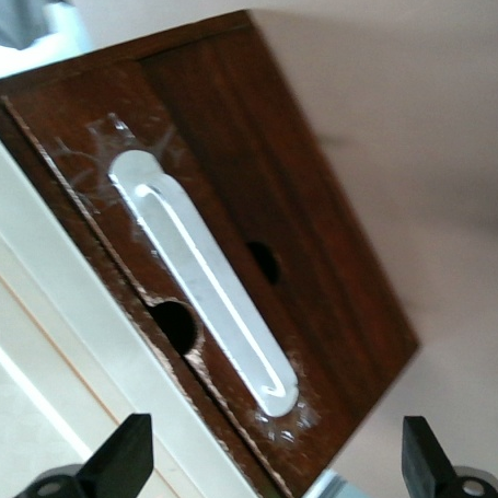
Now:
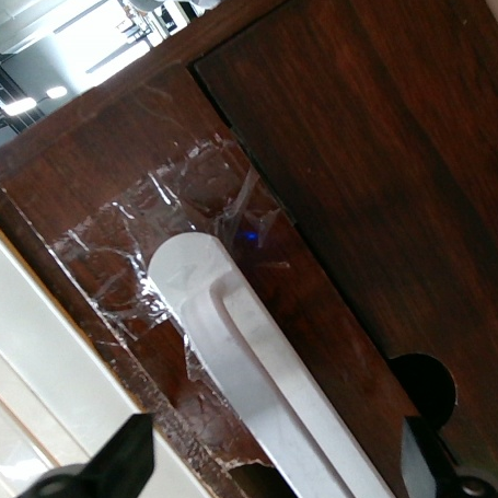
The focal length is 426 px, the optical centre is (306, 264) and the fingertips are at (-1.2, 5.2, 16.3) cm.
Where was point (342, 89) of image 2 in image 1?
[216, 94]
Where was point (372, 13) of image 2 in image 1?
[231, 61]
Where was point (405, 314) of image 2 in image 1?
[253, 218]
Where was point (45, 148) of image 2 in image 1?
[42, 85]
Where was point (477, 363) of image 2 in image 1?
[290, 250]
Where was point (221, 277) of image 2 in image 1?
[157, 177]
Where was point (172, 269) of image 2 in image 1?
[128, 169]
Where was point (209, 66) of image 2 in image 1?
[147, 64]
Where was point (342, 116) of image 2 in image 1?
[216, 108]
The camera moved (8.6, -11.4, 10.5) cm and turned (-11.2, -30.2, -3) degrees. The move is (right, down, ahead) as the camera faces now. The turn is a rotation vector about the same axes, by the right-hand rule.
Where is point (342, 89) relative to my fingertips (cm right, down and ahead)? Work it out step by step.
Match in image 1: (216, 94)
Lens distortion: small
Without the rotation = (216, 94) rotated by (11.2, 30.2, 3) degrees = (463, -22)
Shift in x = 463 - 342 = 121 px
Pixels from centre = 463 - 306 = 157 px
Depth = (focal length * move right - pixels from centre * move ahead) / shift = (426 * 8.6 - 157 * 10.5) / 121 = (3663.6 - 1648.5) / 121 = 2015.1 / 121 = 16.7 cm
Right of the camera = (x - centre x) * depth / focal length = (342 - 306) * 16.7 / 426 = 1.4 cm
Down from the camera = (y - centre y) * depth / focal length = (89 - 264) * 16.7 / 426 = -6.9 cm
Offset = (right, down, depth) - fingertips = (1.4, -6.9, 16.7) - (-1.2, 5.2, 16.3) = (2.6, -12.1, 0.4) cm
Between the fingers? no
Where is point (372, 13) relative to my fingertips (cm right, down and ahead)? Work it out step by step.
Match in image 1: (231, 61)
Lens distortion: small
Without the rotation = (231, 61) rotated by (11.2, 30.2, 3) degrees = (485, -69)
Shift in x = 485 - 372 = 113 px
Pixels from centre = 485 - 306 = 179 px
Depth = (focal length * move right - pixels from centre * move ahead) / shift = (426 * 8.6 - 179 * 10.5) / 113 = (3663.6 - 1879.5) / 113 = 1784.1 / 113 = 15.8 cm
Right of the camera = (x - centre x) * depth / focal length = (372 - 306) * 15.8 / 426 = 2.4 cm
Down from the camera = (y - centre y) * depth / focal length = (13 - 264) * 15.8 / 426 = -9.3 cm
Offset = (right, down, depth) - fingertips = (2.4, -9.3, 15.8) - (-1.2, 5.2, 16.3) = (3.6, -14.5, -0.5) cm
Between the fingers? no
